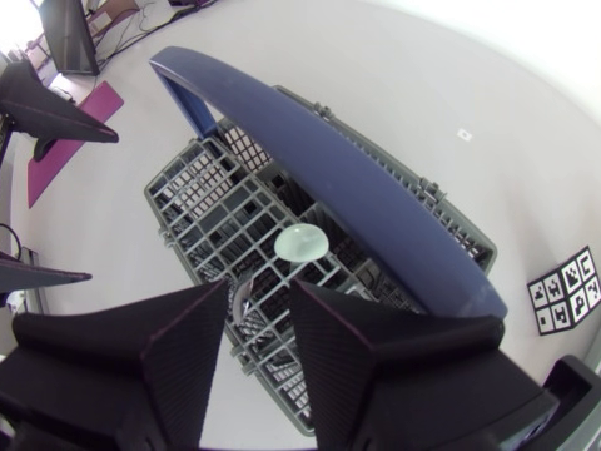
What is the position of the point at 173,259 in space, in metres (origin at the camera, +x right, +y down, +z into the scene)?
(-0.149, 0.042, 0.312)

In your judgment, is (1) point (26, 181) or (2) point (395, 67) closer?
(2) point (395, 67)

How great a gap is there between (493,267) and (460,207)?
0.075m

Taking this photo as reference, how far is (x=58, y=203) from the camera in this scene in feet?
1.353

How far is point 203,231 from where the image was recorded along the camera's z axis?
7.02 inches

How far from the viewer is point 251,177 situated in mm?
183

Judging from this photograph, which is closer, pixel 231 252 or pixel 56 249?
pixel 231 252

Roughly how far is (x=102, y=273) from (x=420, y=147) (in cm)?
45.1

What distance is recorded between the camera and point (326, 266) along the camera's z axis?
0.517 feet

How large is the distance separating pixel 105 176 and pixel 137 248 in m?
0.186

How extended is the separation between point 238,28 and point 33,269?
654 millimetres

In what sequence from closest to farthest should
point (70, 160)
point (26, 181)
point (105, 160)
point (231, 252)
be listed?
1. point (231, 252)
2. point (105, 160)
3. point (70, 160)
4. point (26, 181)

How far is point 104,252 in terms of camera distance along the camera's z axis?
338mm

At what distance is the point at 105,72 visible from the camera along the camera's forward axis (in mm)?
632

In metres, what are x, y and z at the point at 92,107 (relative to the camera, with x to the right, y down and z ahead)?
(-0.526, -0.303, 0.538)

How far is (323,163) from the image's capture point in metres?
0.068

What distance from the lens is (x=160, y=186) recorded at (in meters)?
0.205

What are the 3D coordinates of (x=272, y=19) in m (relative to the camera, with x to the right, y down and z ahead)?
(-0.049, -0.466, 0.522)

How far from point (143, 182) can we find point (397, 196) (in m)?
0.409

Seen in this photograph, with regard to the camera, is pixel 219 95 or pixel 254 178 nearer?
pixel 219 95

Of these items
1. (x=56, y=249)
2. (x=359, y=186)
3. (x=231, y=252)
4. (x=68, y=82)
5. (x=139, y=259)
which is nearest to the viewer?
(x=359, y=186)

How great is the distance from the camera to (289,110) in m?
0.075

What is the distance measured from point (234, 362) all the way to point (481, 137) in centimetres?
39.1
